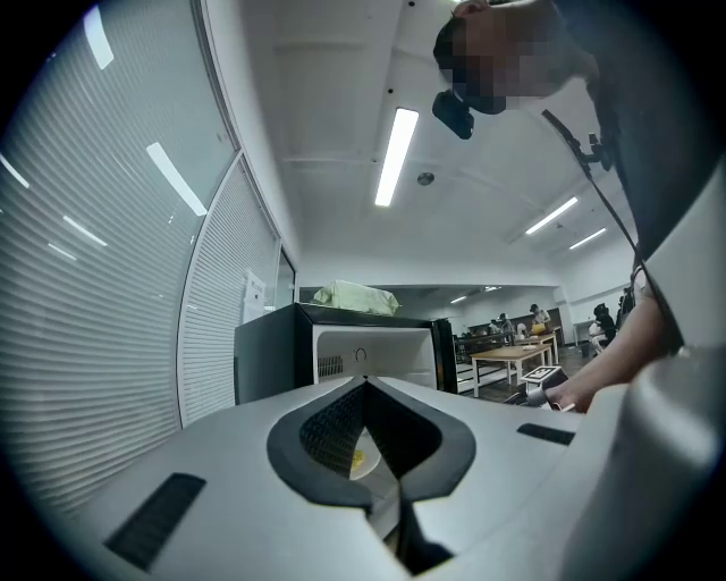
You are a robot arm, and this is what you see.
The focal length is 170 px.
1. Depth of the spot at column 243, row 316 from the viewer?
Estimated at 1053 millimeters.
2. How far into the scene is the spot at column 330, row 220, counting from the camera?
About 3207 millimeters from the camera.
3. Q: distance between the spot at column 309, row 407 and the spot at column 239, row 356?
About 346 millimeters, straight-line.
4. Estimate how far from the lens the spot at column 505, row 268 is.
3510 millimeters or so.
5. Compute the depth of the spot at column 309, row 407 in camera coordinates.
Its depth is about 69 millimeters.
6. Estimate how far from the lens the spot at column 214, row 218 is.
Somewhere near 734 millimeters.
